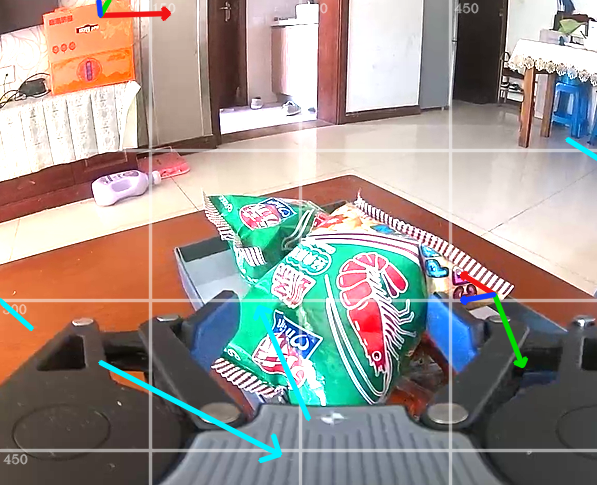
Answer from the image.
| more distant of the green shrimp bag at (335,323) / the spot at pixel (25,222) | spot at pixel (25,222) |
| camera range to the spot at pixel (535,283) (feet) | 1.0 |
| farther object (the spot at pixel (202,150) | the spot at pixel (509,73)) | spot at pixel (509,73) |
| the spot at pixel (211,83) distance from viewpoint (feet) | 6.6 |
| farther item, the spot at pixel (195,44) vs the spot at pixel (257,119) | spot at pixel (257,119) |
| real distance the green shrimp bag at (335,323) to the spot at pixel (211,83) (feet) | 7.1 |
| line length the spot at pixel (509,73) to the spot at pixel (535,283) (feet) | 13.9 |
